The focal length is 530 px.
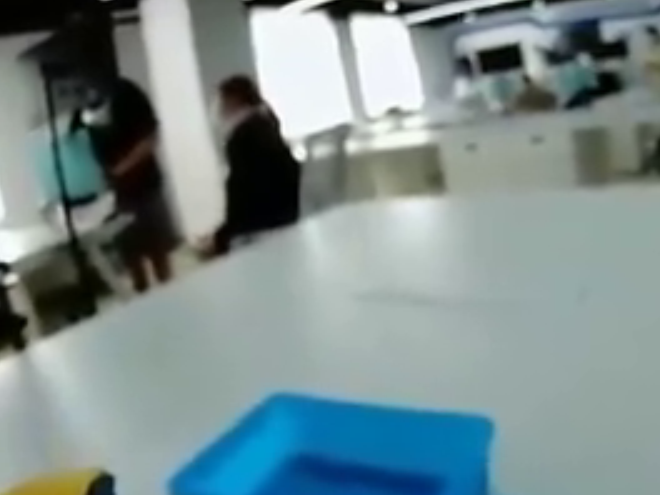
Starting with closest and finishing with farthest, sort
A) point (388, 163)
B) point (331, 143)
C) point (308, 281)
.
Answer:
point (308, 281) → point (331, 143) → point (388, 163)

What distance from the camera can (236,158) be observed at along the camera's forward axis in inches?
77.69

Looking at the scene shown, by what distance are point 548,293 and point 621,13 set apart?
4.972 meters

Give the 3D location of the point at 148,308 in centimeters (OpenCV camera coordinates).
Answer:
(-30.2, 10.2, 84.3)

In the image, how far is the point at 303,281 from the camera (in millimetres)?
820

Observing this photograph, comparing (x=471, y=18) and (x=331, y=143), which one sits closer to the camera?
(x=331, y=143)

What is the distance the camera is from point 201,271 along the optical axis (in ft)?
3.341

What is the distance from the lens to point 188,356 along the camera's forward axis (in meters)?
0.623

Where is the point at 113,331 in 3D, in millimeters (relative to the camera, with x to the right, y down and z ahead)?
(-334, 129, 763)

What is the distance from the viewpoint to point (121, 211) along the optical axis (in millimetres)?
2361

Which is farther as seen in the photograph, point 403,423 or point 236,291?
point 236,291

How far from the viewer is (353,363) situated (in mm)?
518

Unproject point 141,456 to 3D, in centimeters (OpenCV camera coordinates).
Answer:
(-16.8, 18.1, 41.9)

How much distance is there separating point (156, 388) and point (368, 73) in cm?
446.5

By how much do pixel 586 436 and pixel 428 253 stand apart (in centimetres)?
52.1

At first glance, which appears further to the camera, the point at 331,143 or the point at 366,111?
the point at 366,111

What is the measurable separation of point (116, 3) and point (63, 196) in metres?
2.925

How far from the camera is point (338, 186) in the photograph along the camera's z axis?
206.7cm

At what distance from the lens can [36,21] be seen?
3.630m

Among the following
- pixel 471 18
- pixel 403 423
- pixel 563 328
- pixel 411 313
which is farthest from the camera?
pixel 471 18

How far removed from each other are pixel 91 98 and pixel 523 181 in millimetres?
2040

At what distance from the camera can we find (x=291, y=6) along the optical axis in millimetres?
4612

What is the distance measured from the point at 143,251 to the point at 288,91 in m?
2.631
